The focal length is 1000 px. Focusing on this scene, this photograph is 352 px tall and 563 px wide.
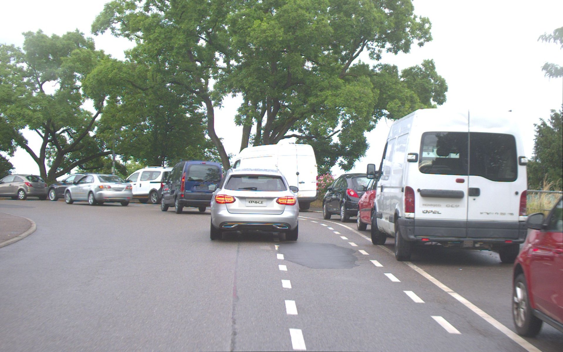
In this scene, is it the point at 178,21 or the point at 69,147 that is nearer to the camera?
the point at 178,21

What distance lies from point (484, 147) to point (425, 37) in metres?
29.2

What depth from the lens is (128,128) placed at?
64587mm

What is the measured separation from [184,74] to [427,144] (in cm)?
4239

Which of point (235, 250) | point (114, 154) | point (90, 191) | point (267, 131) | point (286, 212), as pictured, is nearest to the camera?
point (235, 250)

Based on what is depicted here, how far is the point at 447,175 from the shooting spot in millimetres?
15507

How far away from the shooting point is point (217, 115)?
52.5 meters

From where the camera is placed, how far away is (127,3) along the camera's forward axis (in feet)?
169

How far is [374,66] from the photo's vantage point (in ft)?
162

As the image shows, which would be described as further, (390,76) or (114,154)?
(114,154)

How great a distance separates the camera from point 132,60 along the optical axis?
171 ft

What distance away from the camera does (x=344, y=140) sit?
173 ft

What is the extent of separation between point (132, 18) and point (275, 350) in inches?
1823

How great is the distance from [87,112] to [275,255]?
54056mm

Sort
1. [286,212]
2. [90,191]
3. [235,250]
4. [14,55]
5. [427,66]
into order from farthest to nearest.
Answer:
[14,55] → [427,66] → [90,191] → [286,212] → [235,250]

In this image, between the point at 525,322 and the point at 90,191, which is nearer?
the point at 525,322

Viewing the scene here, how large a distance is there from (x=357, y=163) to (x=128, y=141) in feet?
59.9

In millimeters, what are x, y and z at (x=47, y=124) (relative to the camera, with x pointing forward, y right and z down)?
(57126, -13182, -2727)

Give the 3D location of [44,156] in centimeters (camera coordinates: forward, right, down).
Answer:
(6633, -1555, -105)

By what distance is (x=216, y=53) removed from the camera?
54.6m

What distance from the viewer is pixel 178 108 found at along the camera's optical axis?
183 feet

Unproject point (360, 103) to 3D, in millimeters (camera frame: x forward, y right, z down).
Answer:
(43042, 3456, -2914)

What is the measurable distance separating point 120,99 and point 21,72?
775 cm
